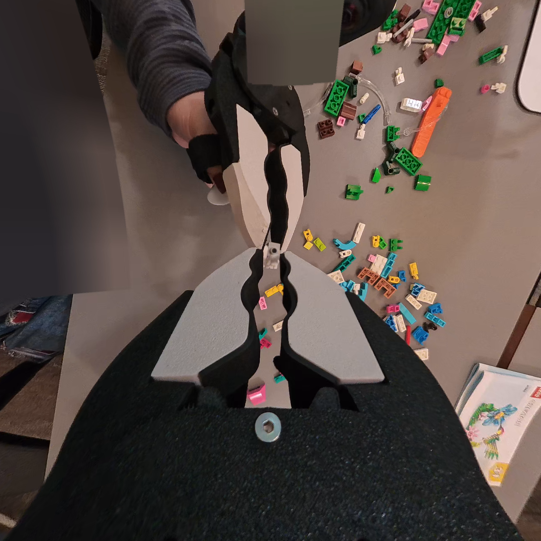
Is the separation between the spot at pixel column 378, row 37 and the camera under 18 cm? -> no
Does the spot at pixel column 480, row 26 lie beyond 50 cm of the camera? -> no
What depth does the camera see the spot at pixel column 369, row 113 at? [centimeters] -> 25.4
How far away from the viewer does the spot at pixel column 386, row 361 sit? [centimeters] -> 6.8
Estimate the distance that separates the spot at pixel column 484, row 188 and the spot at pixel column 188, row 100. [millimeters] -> 352
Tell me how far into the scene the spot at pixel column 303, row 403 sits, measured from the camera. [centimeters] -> 31.0
